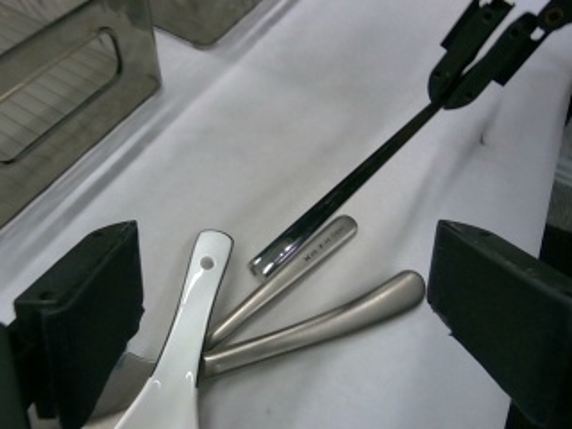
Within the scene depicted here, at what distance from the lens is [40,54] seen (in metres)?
0.156

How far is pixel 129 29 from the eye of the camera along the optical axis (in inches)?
7.76

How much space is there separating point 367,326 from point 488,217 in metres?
0.101

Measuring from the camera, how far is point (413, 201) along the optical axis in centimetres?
22.7

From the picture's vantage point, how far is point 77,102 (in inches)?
9.17

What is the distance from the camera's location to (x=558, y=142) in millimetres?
266

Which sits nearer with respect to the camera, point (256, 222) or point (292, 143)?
point (256, 222)

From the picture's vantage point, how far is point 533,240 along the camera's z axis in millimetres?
222

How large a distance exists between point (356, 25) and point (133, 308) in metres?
0.295

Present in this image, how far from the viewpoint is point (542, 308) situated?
0.070 metres

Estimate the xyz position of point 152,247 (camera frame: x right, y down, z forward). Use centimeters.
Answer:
(-6.8, 1.7, 19.2)

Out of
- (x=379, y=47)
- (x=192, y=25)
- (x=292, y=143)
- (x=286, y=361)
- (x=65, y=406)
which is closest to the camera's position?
(x=65, y=406)

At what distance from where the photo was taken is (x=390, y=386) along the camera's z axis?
6.79 inches

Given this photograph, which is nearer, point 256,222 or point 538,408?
point 538,408

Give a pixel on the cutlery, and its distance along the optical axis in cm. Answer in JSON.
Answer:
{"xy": [306, 329], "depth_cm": 17.7}

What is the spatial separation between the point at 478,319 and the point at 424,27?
29.9 cm

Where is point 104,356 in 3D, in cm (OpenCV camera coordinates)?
(-3.7, 2.9, 7.6)

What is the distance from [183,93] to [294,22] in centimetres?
11.6
